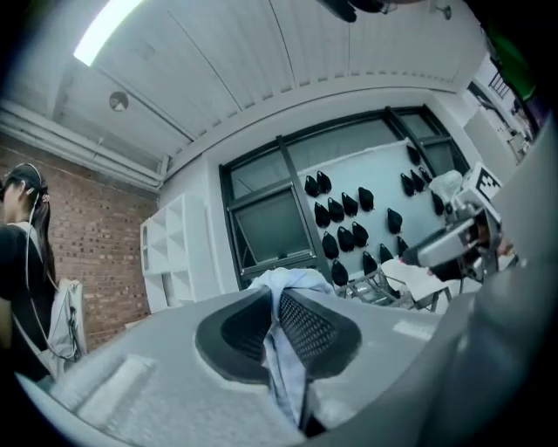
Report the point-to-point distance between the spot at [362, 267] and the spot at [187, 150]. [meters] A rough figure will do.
Around 2.7m
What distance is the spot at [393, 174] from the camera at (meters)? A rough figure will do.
Around 1.2m
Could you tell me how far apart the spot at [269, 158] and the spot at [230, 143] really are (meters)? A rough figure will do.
Around 0.6m
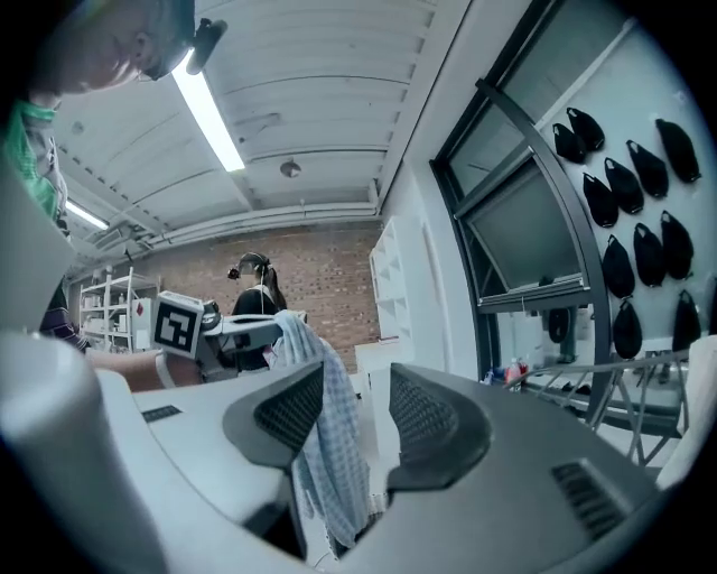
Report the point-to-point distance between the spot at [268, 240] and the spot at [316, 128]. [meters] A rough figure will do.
Around 1.7m
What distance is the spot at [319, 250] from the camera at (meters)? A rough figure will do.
Around 2.4m
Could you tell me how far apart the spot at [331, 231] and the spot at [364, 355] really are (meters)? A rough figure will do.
Around 1.8m
